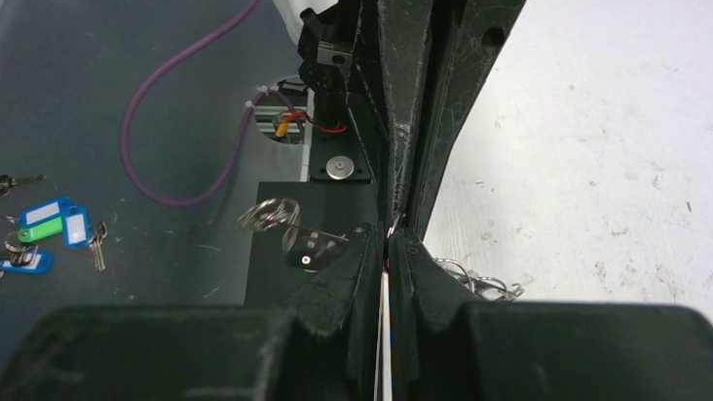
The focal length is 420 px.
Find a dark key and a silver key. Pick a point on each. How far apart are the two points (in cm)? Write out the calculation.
Dark key: pixel (8, 181), depth ≈ 44.5 cm
Silver key: pixel (99, 233), depth ≈ 42.8 cm
Offset in the image plane ≈ 12.3 cm
Depth offset = 44.5 - 42.8 = 1.7 cm
Straight-line distance = √(offset in the image plane² + depth offset²) = √(12.3² + 1.7²) = 12.4 cm
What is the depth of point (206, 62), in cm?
53.3
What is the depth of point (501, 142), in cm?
49.9
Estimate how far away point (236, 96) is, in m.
0.513
